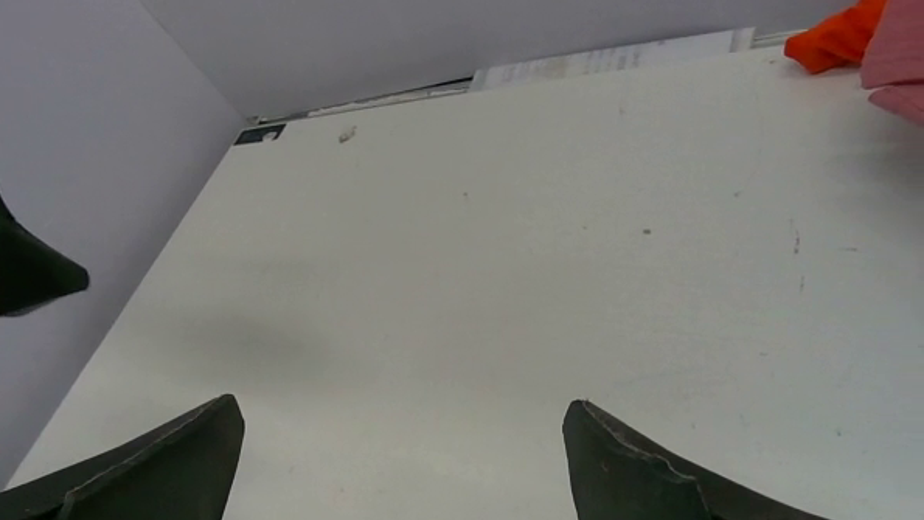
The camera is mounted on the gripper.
[request] whats the distance to the pink cloth near (x=895, y=55) from the gripper fingers
In m, please.
[reply] 0.415
